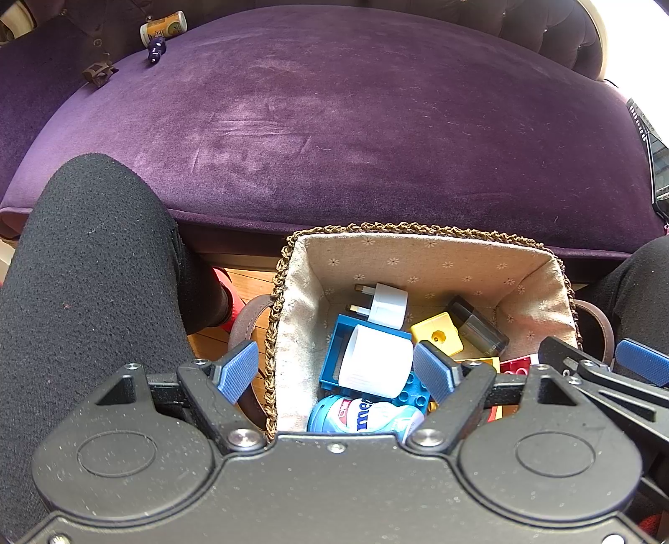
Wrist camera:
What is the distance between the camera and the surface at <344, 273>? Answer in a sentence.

The surface at <344, 273> appears at a camera distance of 9.4 in.

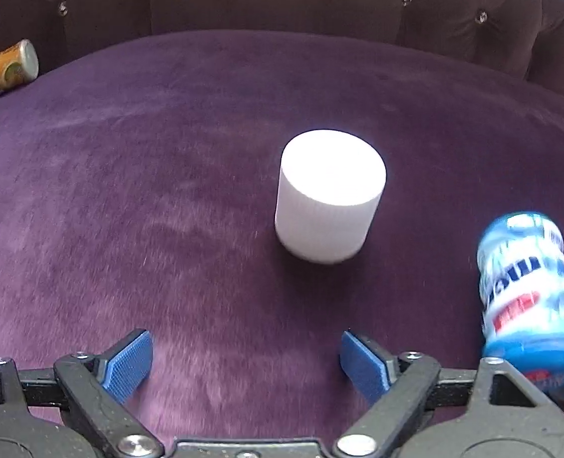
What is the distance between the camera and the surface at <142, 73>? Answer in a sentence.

The surface at <142, 73> appears at a camera distance of 11.1 in.

